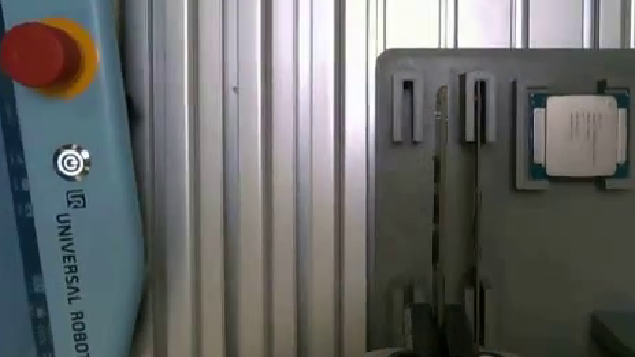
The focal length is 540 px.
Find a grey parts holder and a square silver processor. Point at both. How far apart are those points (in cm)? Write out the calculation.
Grey parts holder: at (574, 250), depth ~ 29.4 cm
Square silver processor: at (579, 131), depth ~ 27.8 cm
Offset across the image ~ 6.4 cm
Depth offset = 29.4 - 27.8 = 1.6 cm
Straight-line distance = sqrt(offset across the image**2 + depth offset**2) = sqrt(6.4**2 + 1.6**2) = 6.6 cm
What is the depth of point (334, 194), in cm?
29.8
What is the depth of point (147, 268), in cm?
29.5
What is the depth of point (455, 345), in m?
0.121
